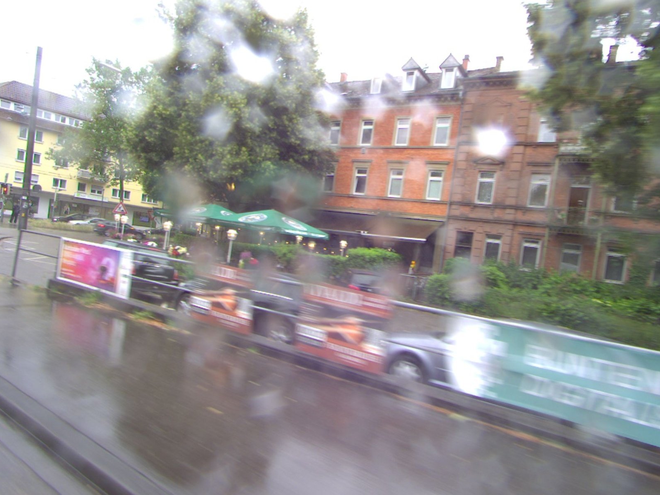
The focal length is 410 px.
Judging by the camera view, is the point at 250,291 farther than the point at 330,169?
No

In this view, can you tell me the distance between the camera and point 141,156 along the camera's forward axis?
1001 inches

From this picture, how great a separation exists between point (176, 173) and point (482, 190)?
18232 millimetres

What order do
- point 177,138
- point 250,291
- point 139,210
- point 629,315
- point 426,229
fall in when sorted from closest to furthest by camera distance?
point 250,291, point 629,315, point 177,138, point 426,229, point 139,210

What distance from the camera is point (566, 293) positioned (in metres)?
19.4

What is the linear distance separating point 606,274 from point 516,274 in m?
4.45

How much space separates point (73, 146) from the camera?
38.1 meters

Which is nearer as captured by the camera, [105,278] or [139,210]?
[105,278]

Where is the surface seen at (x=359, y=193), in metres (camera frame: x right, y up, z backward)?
(2.20, 3.75, -29.49)

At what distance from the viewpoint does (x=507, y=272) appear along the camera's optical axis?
23.1 metres

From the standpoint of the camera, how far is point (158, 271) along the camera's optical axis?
11.2 meters

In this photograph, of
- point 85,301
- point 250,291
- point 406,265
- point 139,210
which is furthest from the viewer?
point 139,210

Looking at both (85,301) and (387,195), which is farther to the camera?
(387,195)

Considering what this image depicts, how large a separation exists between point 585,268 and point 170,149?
24872mm

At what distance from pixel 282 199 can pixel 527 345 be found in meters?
25.0

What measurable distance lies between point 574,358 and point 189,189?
75.3 feet

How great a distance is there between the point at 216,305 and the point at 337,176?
2537 centimetres

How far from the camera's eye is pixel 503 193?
2383cm

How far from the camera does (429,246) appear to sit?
88.9 feet

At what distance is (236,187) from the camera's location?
93.1 feet

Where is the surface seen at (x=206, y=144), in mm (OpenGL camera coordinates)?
(-6702, 5387, -22877)

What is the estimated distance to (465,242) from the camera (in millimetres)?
28421

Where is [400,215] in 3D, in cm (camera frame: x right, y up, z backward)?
(480, 209, -2749)
